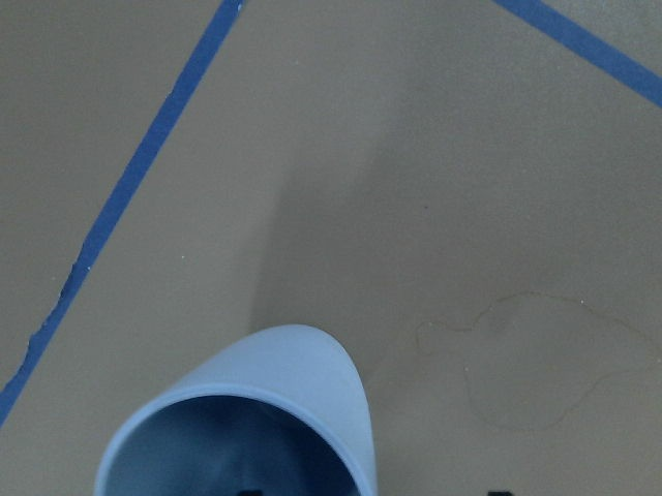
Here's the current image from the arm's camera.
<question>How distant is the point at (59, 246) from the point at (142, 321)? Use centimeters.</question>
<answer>6</answer>
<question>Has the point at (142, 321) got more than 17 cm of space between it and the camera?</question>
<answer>yes</answer>
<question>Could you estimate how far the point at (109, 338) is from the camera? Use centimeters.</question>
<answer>24</answer>
